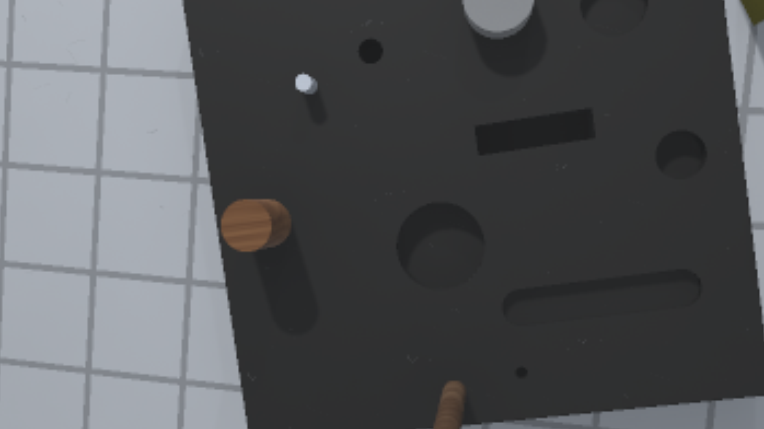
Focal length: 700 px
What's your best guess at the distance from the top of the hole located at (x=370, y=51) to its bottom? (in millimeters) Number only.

12

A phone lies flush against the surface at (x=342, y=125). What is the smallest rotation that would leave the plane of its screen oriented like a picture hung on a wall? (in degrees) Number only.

90

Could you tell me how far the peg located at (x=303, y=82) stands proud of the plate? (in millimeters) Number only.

8

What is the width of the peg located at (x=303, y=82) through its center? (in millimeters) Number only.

6

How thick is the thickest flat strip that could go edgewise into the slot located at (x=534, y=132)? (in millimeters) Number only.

10

